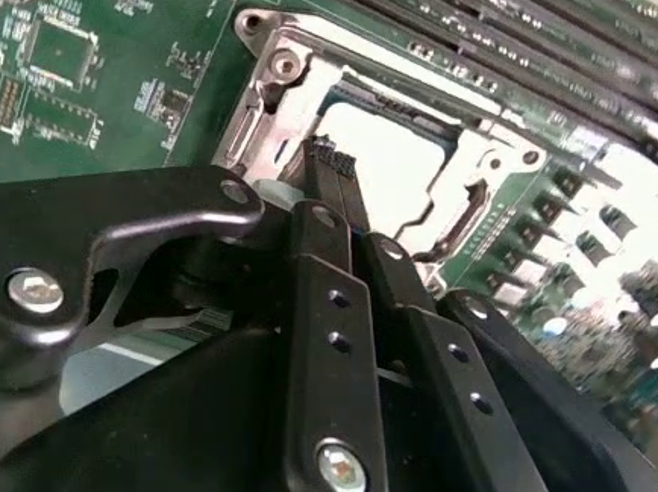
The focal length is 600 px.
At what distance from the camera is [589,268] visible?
21.5cm

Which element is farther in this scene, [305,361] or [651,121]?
[651,121]

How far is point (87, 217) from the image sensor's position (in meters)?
0.087

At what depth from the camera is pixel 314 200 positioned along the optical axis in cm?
13.4

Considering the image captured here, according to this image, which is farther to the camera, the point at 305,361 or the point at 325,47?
the point at 325,47

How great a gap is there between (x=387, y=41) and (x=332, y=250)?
7.6 centimetres

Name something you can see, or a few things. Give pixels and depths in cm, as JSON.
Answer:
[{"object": "cpu", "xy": [390, 161], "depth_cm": 17.7}]

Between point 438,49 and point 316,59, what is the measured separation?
0.035m

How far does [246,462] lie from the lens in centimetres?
7.0

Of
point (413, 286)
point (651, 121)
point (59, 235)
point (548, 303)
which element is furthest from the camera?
point (548, 303)

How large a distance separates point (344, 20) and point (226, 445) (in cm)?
12.5

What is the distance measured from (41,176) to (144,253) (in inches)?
3.89

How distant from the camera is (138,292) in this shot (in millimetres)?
107

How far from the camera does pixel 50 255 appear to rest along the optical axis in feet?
0.250

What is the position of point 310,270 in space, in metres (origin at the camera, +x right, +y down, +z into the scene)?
(-0.003, 0.004, 0.100)

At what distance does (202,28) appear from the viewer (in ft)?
0.520

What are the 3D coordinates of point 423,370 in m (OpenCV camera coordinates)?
(0.014, 0.019, 0.095)

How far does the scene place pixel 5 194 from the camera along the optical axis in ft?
0.266
